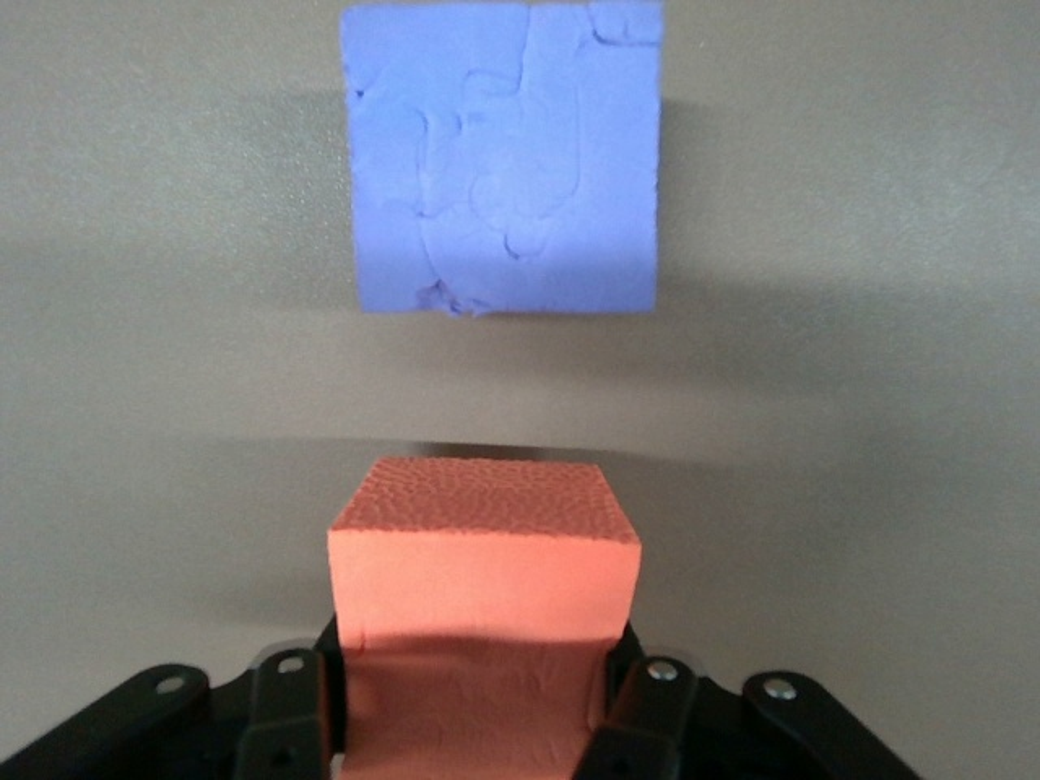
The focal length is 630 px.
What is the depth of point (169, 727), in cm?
10.2
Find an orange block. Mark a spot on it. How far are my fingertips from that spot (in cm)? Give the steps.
Where the fingertips would meet: at (485, 635), depth ~ 16.4 cm
Orange block: at (485, 576), depth ~ 11.7 cm
Forward = object depth - fingertip depth = 11.7 - 16.4 = -4.7 cm
Right of the fingertips ~ 0.3 cm
Down from the fingertips ~ -2.9 cm
Straight-line distance = sqrt(forward**2 + right**2 + down**2) = sqrt((-4.7)**2 + 0.3**2 + (-2.9)**2) = 5.5 cm
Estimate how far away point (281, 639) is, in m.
0.21
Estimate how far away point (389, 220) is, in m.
0.12
